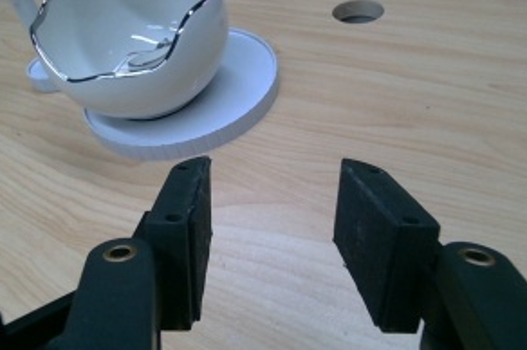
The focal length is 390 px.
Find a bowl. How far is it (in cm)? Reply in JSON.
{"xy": [130, 24], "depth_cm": 32.7}
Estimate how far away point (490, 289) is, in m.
0.061
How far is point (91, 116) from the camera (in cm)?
31.9
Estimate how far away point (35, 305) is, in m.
0.227
